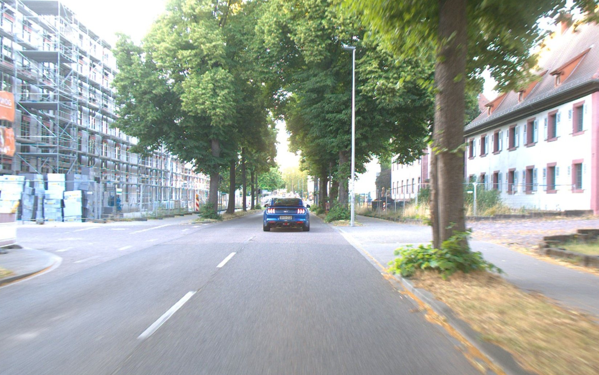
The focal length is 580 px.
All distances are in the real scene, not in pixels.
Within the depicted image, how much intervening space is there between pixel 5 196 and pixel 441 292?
29385mm

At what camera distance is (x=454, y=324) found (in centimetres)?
677

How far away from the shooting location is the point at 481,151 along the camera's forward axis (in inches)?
1879

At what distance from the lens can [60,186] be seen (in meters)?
35.1

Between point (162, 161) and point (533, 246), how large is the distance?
64232 millimetres

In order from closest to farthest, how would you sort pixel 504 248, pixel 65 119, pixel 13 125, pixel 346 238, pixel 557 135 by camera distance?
1. pixel 504 248
2. pixel 346 238
3. pixel 557 135
4. pixel 13 125
5. pixel 65 119

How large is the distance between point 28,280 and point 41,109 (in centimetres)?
3216

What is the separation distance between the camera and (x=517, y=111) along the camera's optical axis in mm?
38778

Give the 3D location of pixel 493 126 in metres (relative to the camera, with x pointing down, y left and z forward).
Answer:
(-4.45, -14.94, 44.69)

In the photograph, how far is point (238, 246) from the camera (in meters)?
16.3

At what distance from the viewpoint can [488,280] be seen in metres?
9.04

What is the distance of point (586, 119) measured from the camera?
30231 mm

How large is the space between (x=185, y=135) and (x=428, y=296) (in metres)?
32.9

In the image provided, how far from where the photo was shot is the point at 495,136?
4452 centimetres

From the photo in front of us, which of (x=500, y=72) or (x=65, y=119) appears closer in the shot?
(x=500, y=72)

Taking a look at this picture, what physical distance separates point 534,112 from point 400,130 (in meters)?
8.86

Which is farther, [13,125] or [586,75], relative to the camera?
[13,125]

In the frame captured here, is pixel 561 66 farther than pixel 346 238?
Yes

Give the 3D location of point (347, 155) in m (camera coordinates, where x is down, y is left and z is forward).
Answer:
(-1.80, -2.85, 34.92)

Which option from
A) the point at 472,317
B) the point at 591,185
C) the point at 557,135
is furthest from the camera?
the point at 557,135

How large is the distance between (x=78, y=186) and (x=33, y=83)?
9.64 m

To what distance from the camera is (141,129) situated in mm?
37370

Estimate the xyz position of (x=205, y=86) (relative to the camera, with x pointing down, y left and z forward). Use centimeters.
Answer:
(-522, 510, 3194)
